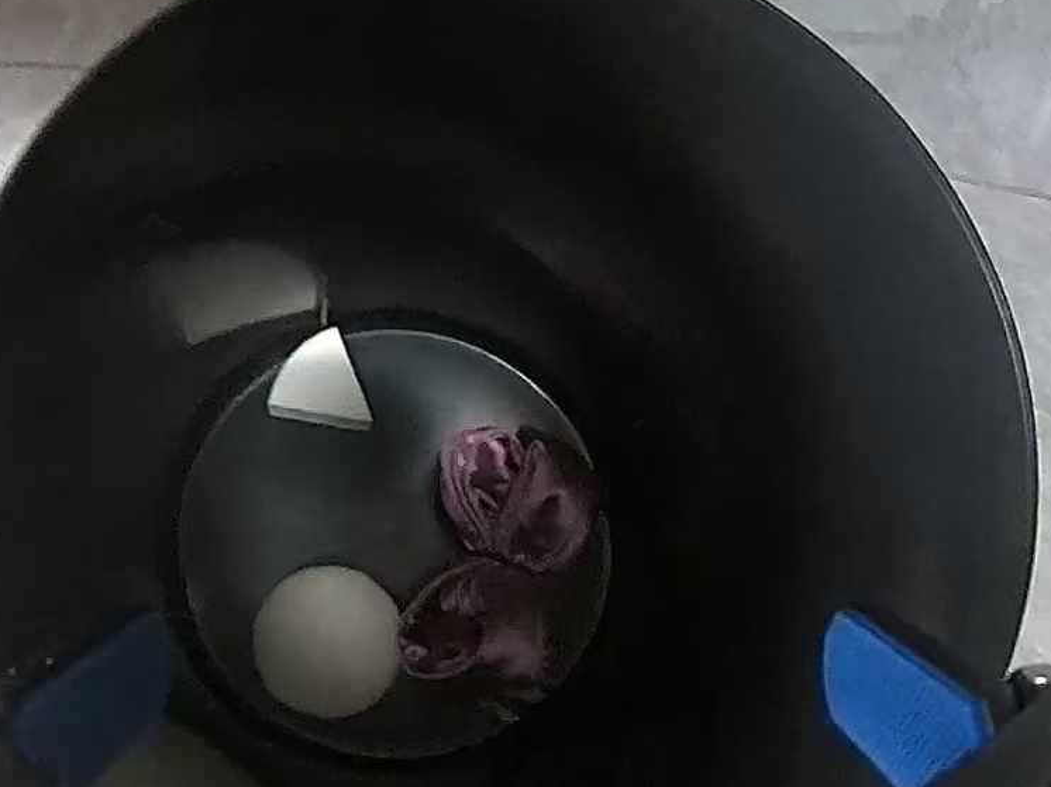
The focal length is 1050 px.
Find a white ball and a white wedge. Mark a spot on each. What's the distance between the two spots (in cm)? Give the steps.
White ball: at (323, 639), depth ≈ 41.5 cm
White wedge: at (323, 383), depth ≈ 44.1 cm
Gap across the image ≈ 10.4 cm
Depth gap = 44.1 − 41.5 = 2.6 cm
Straight-line distance = √(gap across the image² + depth gap²) = √(10.4² + 2.6²) = 10.7 cm
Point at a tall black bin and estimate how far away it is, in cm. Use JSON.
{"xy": [792, 151], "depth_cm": 24.6}
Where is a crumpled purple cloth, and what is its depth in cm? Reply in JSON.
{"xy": [517, 503], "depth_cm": 42.4}
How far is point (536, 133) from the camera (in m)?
0.285
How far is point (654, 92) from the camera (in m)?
0.255
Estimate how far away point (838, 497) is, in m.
0.270
